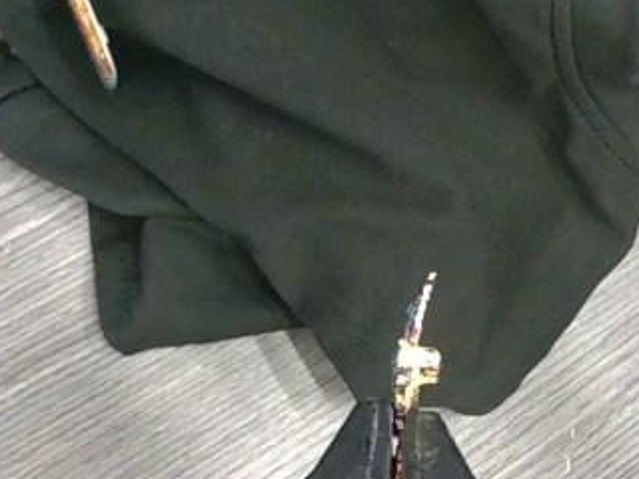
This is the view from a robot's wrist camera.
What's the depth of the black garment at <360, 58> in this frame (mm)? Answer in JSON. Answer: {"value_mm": 219}
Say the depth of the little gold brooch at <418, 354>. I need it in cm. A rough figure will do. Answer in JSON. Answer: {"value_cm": 14}
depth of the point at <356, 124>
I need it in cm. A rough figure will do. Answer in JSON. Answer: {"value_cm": 22}
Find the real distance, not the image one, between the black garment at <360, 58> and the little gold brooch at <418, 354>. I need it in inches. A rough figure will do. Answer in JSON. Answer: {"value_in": 4}
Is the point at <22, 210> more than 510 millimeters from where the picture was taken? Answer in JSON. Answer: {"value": false}
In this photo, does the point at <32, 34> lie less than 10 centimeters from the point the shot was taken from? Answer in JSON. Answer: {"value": false}
